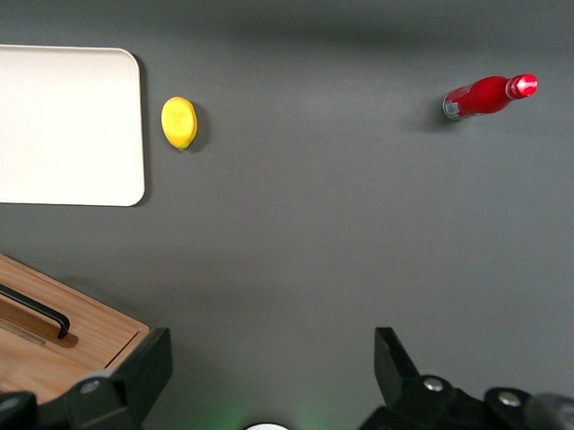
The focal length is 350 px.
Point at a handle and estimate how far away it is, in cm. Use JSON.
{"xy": [60, 318], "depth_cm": 53.5}
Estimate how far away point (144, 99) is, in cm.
60.0
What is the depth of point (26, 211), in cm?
63.3
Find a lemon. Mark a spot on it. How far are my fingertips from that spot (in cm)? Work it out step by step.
Where the fingertips would meet: at (269, 334), depth ≈ 15.5 cm
Lemon: at (178, 112), depth ≈ 57.2 cm
Forward = object depth - fingertip depth = 57.2 - 15.5 = 41.7 cm
Right of the fingertips ≈ -17.8 cm
Down from the fingertips ≈ -22.5 cm
Distance = √(forward² + right² + down²) = √(41.7² + (-17.8)² + (-22.5)²) = 50.6 cm
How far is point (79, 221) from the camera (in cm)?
63.7
